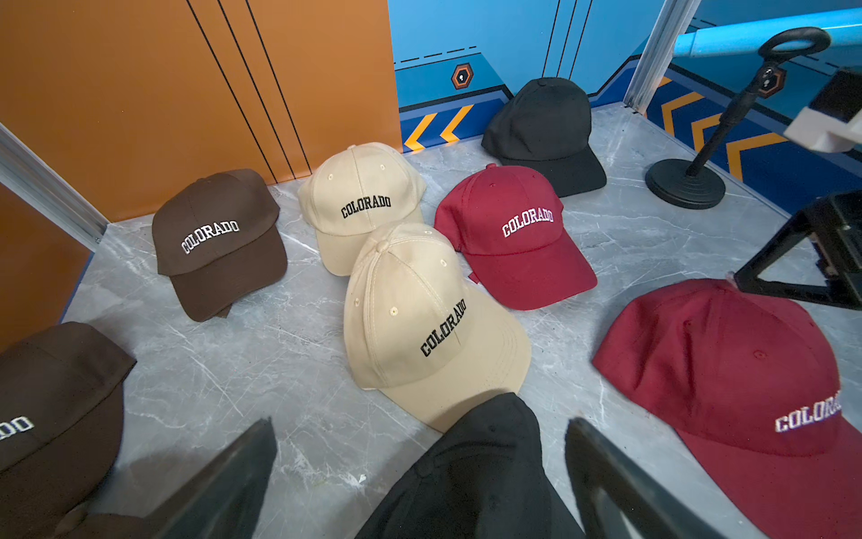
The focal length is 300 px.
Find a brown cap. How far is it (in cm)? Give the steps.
Pixel: (219, 248)
Endpoints: (188, 186), (249, 293)
Apparent size = sqrt((249 - 188)**2 + (293 - 186)**2) = 123 px
Actual size ~ 17.4 cm
Depth = focal length * actual size / apparent size = 300 * 17.4 / 123 = 42.4 cm
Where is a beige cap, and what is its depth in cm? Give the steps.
Pixel: (363, 192)
Endpoints: (316, 232), (410, 165)
Apparent size = sqrt((410 - 316)**2 + (232 - 165)**2) = 115 px
Actual size ~ 18.8 cm
Depth = focal length * actual size / apparent size = 300 * 18.8 / 115 = 49.0 cm
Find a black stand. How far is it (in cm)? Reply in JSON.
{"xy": [680, 182], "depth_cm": 51.4}
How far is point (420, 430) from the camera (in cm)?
33.3
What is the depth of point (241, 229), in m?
0.457
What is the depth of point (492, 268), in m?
0.430
